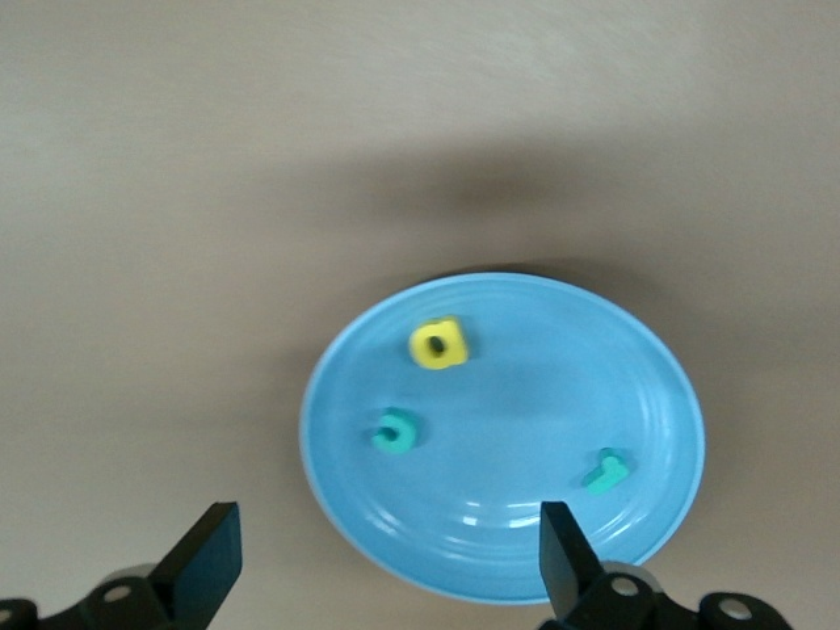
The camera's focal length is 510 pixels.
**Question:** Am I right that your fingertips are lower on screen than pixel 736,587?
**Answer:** No.

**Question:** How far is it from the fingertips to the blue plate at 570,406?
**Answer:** I'd put it at 0.129 metres.

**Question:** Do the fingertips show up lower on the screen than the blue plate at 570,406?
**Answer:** Yes.

